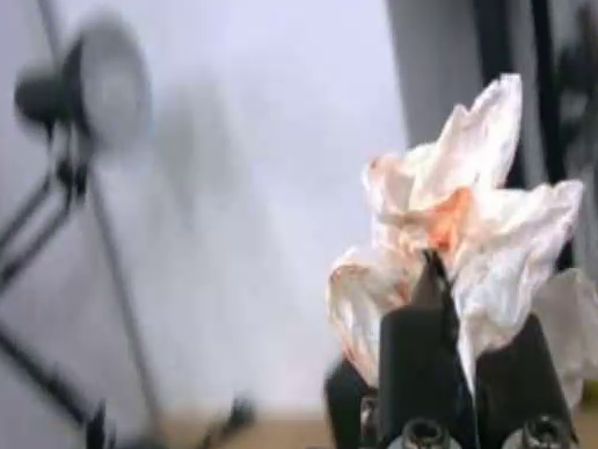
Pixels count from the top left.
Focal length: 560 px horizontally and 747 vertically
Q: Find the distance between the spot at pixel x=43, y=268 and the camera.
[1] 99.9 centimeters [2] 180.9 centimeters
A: [1]
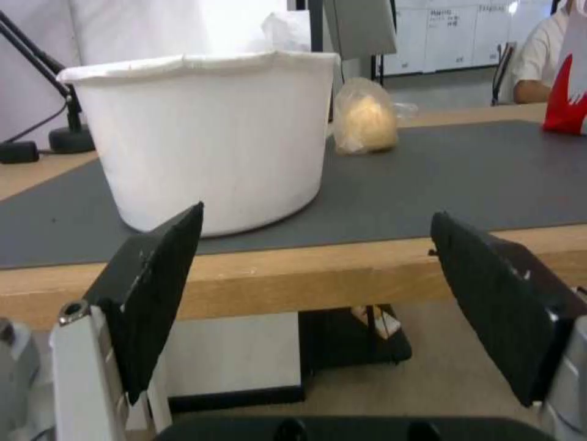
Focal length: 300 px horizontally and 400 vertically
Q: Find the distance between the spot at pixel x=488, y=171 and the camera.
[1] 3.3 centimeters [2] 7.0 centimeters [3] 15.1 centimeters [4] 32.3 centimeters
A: [4]
